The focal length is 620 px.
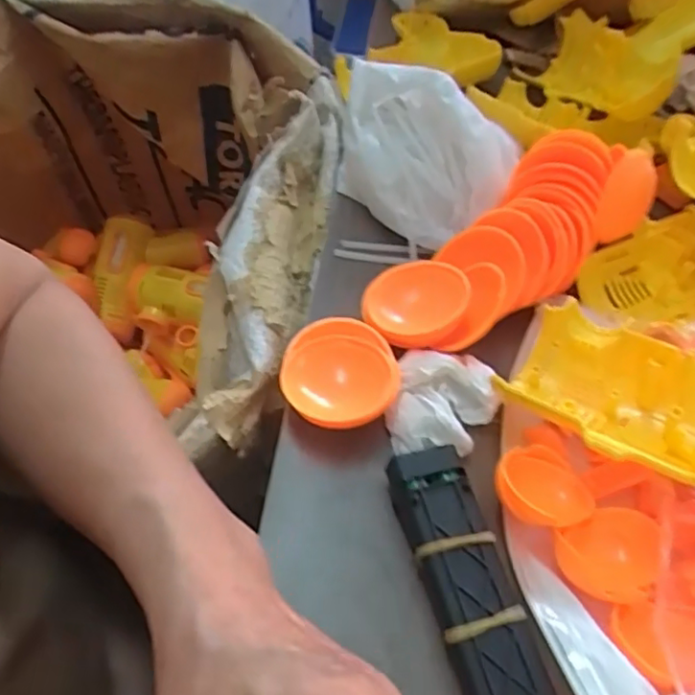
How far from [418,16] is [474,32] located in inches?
2.36

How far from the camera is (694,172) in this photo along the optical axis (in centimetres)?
38.3

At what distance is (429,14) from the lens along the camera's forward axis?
577 mm

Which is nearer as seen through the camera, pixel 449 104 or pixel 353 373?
pixel 353 373

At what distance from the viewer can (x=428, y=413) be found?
11.86 inches

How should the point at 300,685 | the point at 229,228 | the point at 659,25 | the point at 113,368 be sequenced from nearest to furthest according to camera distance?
the point at 300,685
the point at 113,368
the point at 229,228
the point at 659,25

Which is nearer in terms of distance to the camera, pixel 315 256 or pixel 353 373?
pixel 353 373

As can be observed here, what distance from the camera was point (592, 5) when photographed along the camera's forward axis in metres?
0.544

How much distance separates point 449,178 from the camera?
1.215 ft

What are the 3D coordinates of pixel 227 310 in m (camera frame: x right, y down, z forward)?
(-0.072, -0.023, 0.376)

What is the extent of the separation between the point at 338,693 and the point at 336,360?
16.4 cm

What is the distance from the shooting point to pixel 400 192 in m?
0.389

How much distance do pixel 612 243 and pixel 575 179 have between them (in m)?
0.044

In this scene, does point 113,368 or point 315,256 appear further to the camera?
point 315,256

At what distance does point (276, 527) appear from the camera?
10.85 inches

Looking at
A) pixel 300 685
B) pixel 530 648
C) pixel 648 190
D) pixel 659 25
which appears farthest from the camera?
pixel 659 25

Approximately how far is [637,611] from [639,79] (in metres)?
0.373

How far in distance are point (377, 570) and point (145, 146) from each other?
590 mm

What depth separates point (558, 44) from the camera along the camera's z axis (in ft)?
1.772

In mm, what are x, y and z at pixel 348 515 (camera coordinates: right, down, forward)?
(0, 77, 286)

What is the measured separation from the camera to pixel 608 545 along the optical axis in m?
0.271

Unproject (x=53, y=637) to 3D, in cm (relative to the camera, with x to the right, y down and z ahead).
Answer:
(-12.0, 11.9, 25.4)

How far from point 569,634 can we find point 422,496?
7.6 cm
